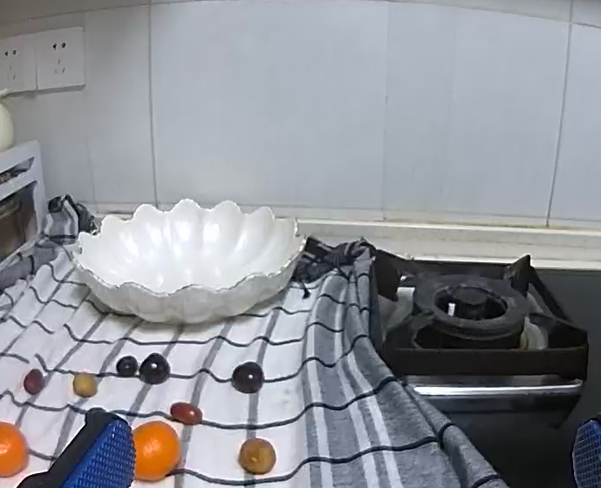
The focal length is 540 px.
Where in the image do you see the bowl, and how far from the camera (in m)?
[190, 258], 0.725 m

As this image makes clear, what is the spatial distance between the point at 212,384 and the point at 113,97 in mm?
477

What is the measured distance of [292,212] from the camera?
78.7cm

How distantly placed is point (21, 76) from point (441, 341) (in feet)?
2.352

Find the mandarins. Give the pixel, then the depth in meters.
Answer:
(0, 447), 0.344 meters

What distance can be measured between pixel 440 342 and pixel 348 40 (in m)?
0.423

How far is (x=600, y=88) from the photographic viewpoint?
670mm

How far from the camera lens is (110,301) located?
55.0cm

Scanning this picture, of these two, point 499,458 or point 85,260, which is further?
point 85,260

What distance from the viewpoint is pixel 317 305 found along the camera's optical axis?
58.4 cm

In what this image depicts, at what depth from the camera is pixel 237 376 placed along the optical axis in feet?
1.532

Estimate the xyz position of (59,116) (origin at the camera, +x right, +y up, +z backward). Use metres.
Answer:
(-0.376, 0.197, -0.759)

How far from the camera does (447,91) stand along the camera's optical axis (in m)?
0.699

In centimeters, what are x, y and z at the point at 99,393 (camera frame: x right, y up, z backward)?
(-18.7, -13.6, -46.0)

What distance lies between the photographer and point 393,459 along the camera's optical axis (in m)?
0.371

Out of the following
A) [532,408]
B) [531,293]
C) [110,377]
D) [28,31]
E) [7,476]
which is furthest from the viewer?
[28,31]

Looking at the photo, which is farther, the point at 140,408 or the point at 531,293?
the point at 531,293

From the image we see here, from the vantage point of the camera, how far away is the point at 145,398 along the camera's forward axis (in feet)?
1.495

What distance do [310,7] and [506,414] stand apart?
0.555 meters
